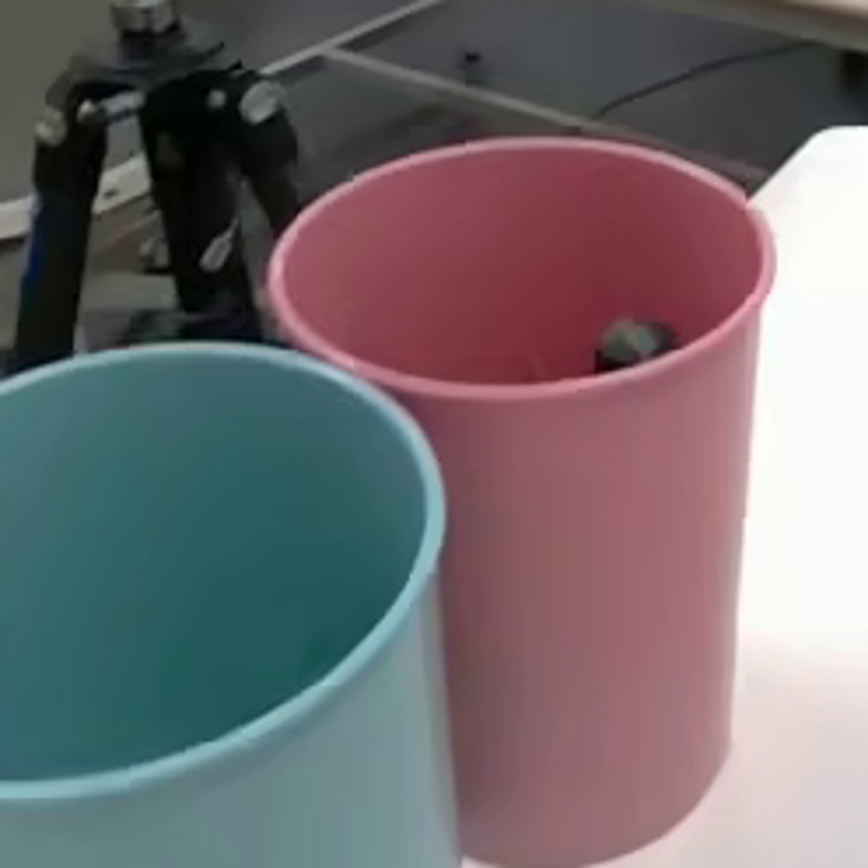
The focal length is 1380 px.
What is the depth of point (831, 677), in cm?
57.7
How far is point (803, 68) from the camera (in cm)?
323.2
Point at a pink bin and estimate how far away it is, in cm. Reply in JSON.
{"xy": [589, 586], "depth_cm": 42.5}
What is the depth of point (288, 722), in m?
0.290
